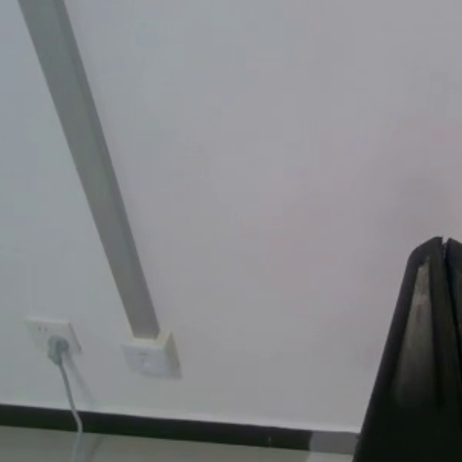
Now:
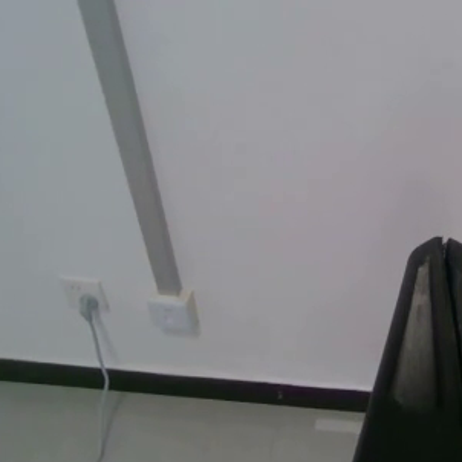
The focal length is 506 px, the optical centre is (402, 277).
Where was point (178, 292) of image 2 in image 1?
[155, 335]
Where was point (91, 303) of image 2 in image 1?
[60, 345]
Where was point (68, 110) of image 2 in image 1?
[23, 142]
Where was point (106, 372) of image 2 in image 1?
[78, 416]
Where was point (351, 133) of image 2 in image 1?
[342, 168]
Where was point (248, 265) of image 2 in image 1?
[231, 306]
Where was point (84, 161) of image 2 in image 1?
[45, 197]
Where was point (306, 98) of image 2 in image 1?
[292, 129]
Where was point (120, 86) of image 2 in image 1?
[80, 116]
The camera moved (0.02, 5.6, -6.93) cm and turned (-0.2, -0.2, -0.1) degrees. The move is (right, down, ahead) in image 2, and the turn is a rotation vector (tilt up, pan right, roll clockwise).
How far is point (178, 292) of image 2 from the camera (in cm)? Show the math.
In image 1: (155, 335)
Lens distortion: small
Without the rotation = (155, 335) rotated by (0.2, 0.2, 0.1) degrees = (157, 333)
Parallax in y = 333 - 292 = 41 px
Pixels from centre = 333 - 277 = 56 px
Depth = (focal length * move down - pixels from centre * move ahead) / parallax = (506 * 5.6 - 56 * (-6.93)) / 41 = (2833.6 - (-388.08)) / 41 = 3221.68 / 41 = 78.6 cm
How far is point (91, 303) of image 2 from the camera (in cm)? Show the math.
In image 1: (60, 345)
Lens distortion: small
Without the rotation = (60, 345) rotated by (0.2, 0.2, 0.1) degrees = (63, 342)
Parallax in y = 342 - 303 = 39 px
Pixels from centre = 342 - 277 = 65 px
Depth = (focal length * move down - pixels from centre * move ahead) / parallax = (506 * 5.6 - 65 * (-6.93)) / 39 = (2833.6 - (-450.45)) / 39 = 3284.05 / 39 = 84.2 cm
